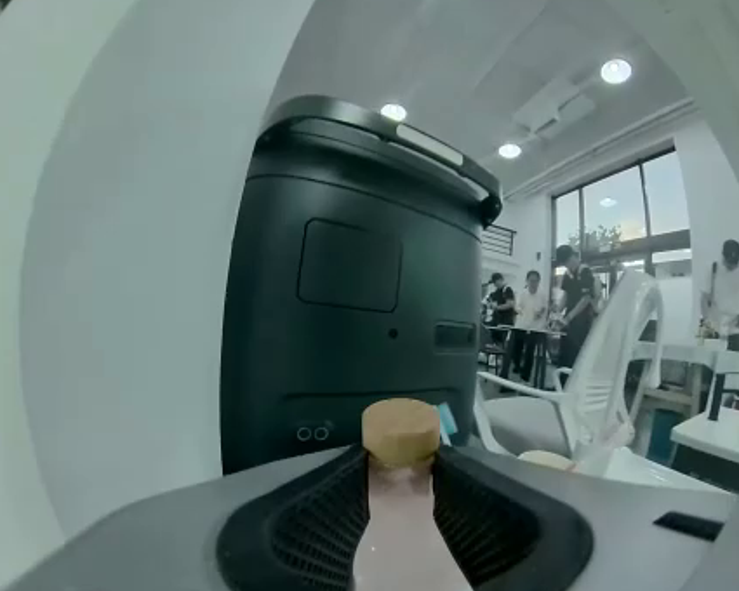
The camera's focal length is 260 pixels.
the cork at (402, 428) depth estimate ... 3.8 inches
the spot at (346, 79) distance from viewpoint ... 160.8 inches
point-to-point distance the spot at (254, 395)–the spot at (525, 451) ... 27.0 inches
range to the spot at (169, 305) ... 6.8 inches
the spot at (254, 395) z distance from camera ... 13.4 inches
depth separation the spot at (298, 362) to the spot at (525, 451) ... 8.0 inches
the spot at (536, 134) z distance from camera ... 174.3 inches
